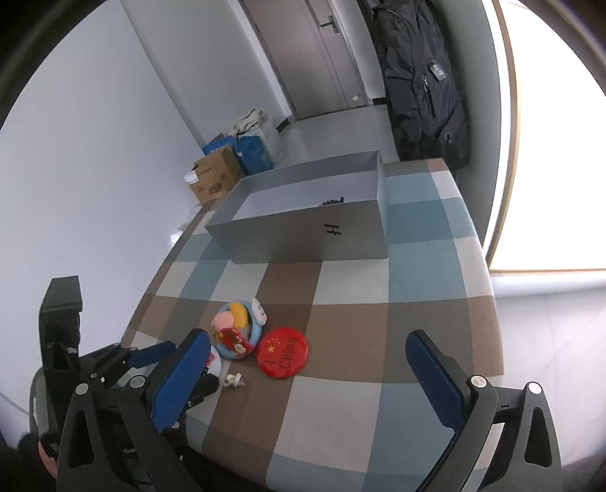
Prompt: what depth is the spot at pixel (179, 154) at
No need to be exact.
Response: Estimated at 107 centimetres.

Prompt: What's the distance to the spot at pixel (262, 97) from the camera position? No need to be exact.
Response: Around 181 centimetres.

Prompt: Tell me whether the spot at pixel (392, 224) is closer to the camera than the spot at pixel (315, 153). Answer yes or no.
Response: Yes

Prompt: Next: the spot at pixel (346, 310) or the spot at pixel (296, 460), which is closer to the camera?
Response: The spot at pixel (296, 460) is in front.

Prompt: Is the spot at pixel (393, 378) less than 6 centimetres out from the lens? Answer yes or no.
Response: No

